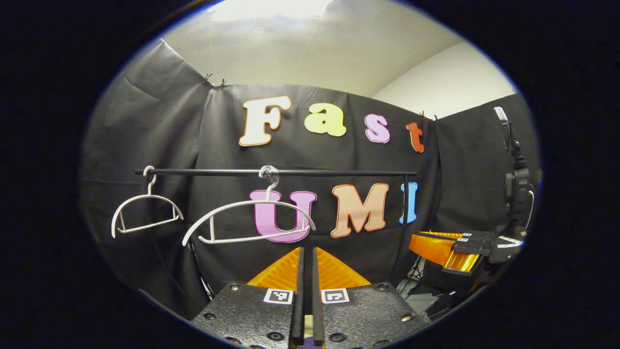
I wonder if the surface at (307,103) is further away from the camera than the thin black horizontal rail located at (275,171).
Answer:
yep
